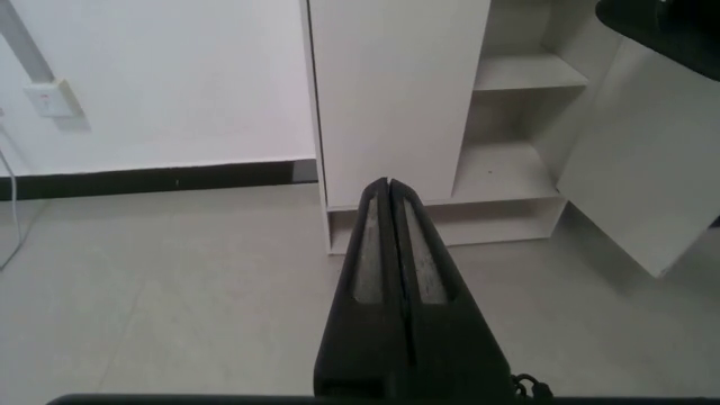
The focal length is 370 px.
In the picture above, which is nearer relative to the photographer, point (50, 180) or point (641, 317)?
point (641, 317)

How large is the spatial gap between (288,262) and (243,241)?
0.131 meters

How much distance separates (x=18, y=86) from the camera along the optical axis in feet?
2.640

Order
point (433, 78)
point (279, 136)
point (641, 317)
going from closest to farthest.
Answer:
point (433, 78)
point (641, 317)
point (279, 136)

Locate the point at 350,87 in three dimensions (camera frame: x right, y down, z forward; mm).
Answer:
(-12, -193, 581)

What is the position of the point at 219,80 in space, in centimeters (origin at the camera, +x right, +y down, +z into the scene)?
(-31.8, -29.6, 83.8)

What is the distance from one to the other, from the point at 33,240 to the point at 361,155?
2.765 feet

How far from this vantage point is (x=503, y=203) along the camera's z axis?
918 millimetres

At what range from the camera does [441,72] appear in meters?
0.583

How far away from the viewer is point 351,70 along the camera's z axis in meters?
0.564

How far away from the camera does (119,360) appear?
0.667 m

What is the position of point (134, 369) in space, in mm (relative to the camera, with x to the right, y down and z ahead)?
(-404, 292, 655)

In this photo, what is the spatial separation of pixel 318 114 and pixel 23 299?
29.48 inches

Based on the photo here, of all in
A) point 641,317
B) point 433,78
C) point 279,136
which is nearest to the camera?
point 433,78

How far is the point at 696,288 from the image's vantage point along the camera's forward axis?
2.585 feet

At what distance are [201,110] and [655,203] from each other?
0.936m

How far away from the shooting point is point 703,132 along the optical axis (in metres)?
0.504

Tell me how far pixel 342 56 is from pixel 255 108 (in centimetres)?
40.6

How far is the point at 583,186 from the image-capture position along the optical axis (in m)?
0.723

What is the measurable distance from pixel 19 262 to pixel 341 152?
0.801m

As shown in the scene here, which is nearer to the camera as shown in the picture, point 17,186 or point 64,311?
point 64,311

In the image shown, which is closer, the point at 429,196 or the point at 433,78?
the point at 433,78

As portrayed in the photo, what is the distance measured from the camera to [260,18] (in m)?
0.765
